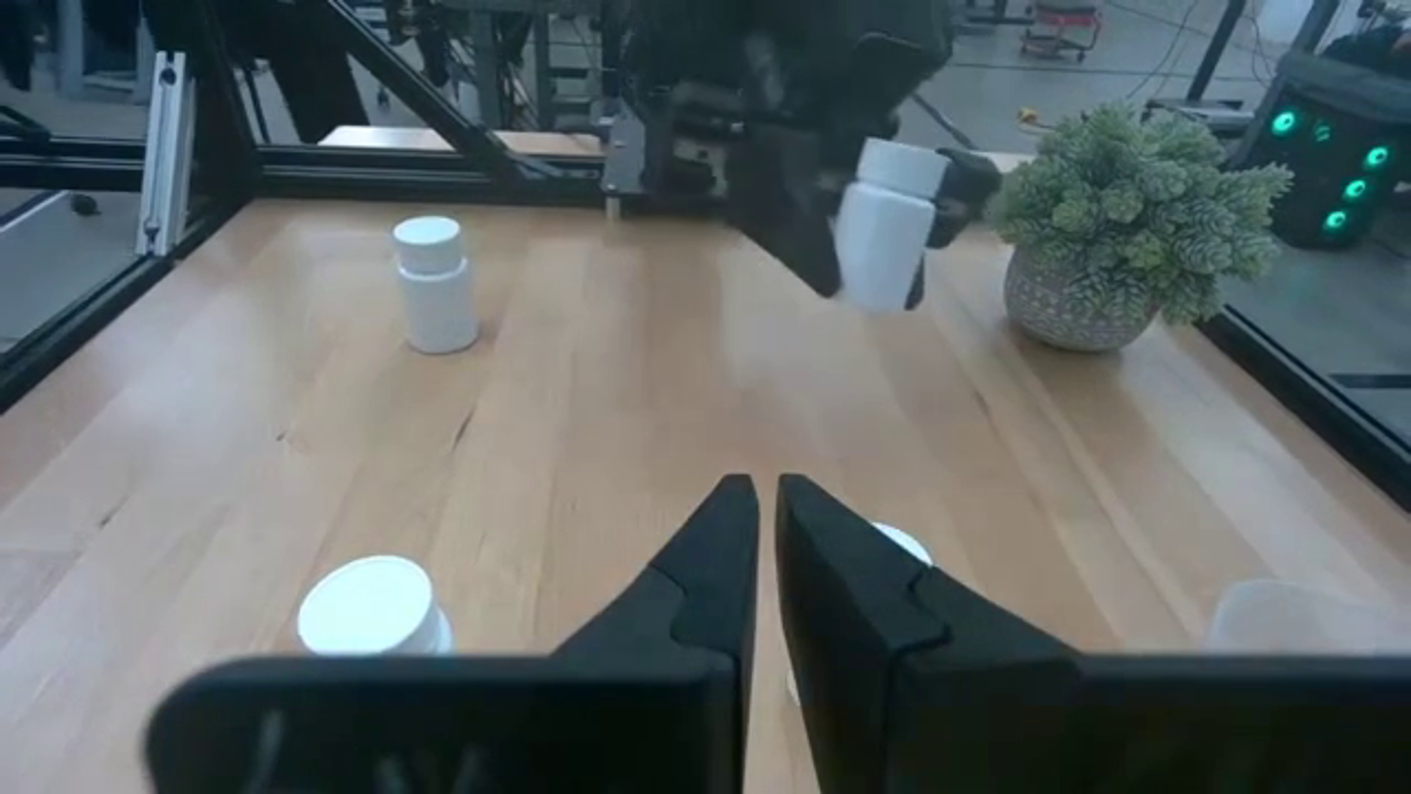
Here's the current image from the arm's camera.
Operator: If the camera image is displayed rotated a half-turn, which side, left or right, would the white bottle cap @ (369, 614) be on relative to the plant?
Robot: right
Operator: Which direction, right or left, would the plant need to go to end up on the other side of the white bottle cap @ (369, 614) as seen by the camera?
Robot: left
